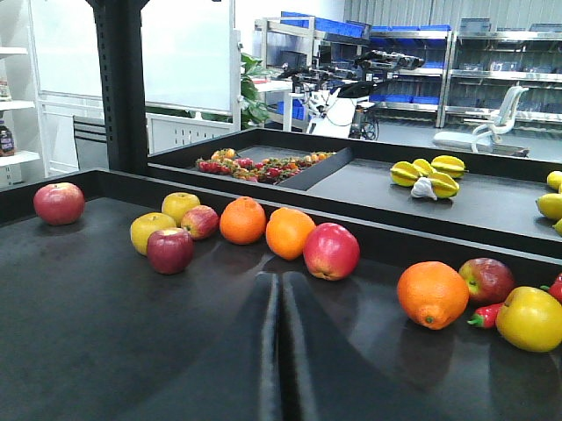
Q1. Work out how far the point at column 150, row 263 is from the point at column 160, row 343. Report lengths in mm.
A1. 194

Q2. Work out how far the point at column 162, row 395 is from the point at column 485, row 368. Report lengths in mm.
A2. 573

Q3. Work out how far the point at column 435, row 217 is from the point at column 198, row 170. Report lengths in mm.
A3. 766

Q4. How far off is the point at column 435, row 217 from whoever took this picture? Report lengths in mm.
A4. 855

